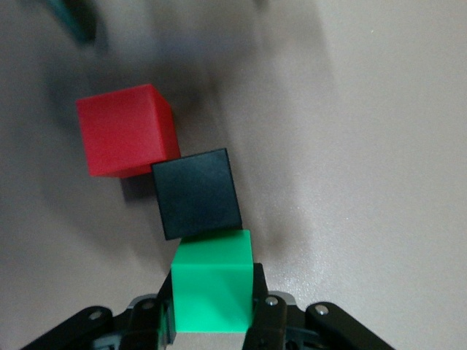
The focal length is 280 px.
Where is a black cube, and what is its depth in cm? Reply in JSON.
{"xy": [195, 189], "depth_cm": 12.2}
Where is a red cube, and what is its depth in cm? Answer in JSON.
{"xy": [128, 135], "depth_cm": 12.2}
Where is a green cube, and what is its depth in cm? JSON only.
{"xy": [213, 262], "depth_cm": 11.9}
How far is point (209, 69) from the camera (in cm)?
15.7
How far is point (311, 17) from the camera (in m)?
0.156
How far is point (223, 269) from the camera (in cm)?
11.7
